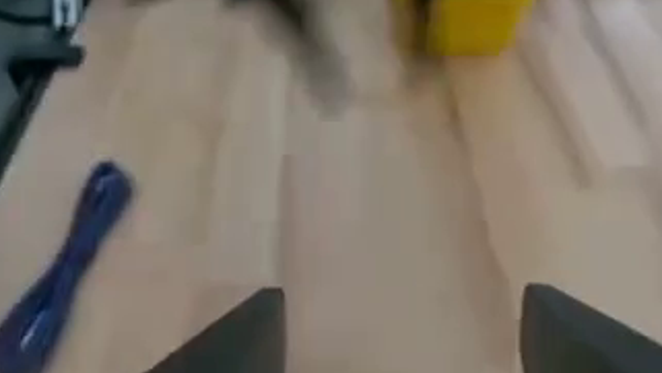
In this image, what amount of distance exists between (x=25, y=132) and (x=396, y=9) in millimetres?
352

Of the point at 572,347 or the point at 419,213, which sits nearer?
the point at 572,347

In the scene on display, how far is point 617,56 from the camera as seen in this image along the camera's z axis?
1.952 ft

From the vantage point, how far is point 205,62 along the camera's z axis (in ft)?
1.919

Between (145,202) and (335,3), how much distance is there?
12.09 inches

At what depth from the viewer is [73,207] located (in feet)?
1.499

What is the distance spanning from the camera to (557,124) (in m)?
0.524

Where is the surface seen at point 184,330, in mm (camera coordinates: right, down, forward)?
(-84, 83, 384)

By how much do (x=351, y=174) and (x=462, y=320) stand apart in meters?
0.141

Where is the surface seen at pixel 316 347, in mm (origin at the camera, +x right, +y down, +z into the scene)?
(-8, 90, 375)

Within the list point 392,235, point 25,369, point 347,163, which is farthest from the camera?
point 347,163

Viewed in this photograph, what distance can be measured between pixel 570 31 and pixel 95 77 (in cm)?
43.0

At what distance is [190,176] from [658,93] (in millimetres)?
388

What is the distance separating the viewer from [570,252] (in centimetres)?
42.7

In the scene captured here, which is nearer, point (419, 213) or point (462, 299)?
point (462, 299)

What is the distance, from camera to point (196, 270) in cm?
41.6

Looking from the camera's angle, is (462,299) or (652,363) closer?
(652,363)

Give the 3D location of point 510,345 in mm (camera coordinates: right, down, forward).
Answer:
(102, 90, 376)

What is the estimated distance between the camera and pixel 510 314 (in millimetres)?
392

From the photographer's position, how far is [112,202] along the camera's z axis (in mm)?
448

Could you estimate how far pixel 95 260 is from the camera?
42.3 cm

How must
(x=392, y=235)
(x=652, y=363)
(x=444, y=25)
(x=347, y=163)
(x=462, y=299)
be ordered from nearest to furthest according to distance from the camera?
(x=652, y=363)
(x=462, y=299)
(x=392, y=235)
(x=347, y=163)
(x=444, y=25)

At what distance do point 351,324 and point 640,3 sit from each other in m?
0.489
